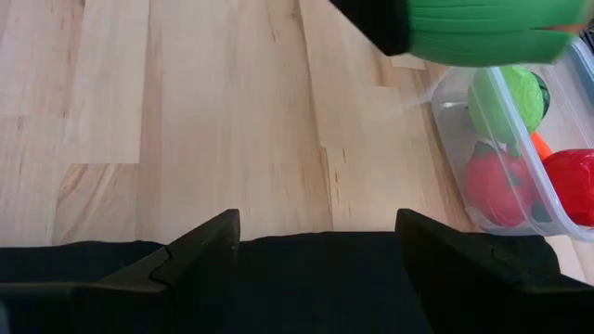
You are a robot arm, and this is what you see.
Question: If the photo were rotated 180 degrees, which side would the red fruit located at column 489, row 188 end up on, left or right?
Answer: Left

Question: Taking the light green toy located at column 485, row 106 as zero, is the gripper's sideways error toward the camera's left or right?
Answer: Left

